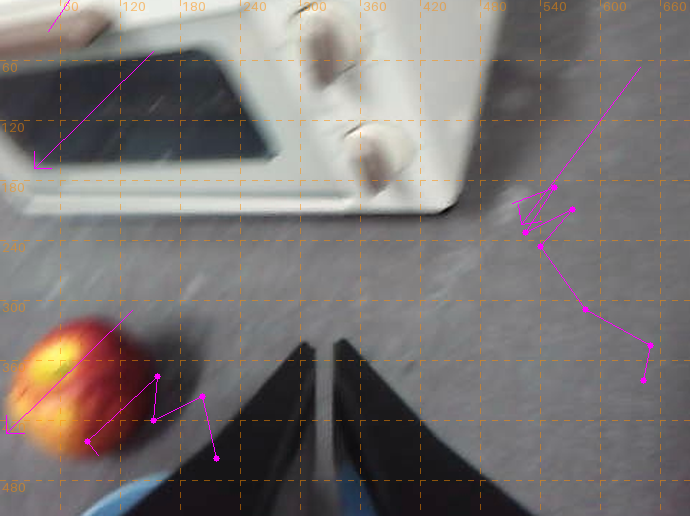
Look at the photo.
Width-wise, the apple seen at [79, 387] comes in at 73 millimeters.
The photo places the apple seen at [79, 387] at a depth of 338 millimeters.
